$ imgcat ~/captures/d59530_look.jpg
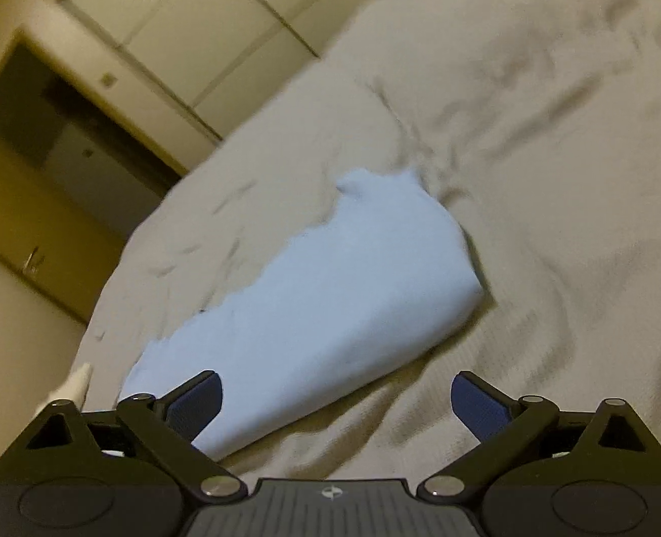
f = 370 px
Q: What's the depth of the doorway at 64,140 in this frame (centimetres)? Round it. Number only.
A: 248
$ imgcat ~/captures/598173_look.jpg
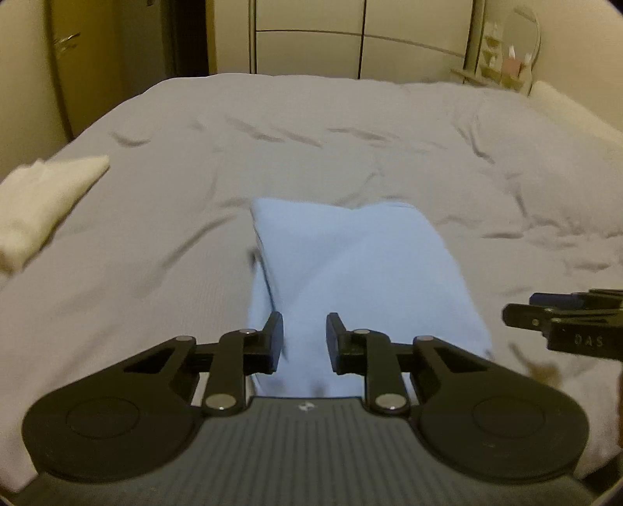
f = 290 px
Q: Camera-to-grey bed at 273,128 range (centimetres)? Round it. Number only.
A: 62
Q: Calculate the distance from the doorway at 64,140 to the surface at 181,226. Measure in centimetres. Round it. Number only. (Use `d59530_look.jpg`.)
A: 268
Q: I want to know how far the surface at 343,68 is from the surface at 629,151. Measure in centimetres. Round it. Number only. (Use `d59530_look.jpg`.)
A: 69
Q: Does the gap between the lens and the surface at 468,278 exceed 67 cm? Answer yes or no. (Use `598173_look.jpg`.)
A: No
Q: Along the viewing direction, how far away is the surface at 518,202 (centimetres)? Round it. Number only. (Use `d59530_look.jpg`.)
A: 23
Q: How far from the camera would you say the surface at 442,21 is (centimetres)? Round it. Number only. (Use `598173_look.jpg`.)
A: 141
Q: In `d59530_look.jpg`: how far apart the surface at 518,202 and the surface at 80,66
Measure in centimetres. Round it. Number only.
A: 233
